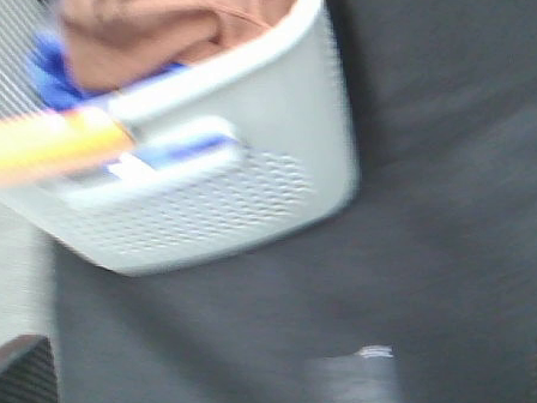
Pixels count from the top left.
Which sits nearest the claw tips: the grey perforated basket near column 236, row 187 or the brown towel near column 169, row 6?
Answer: The grey perforated basket
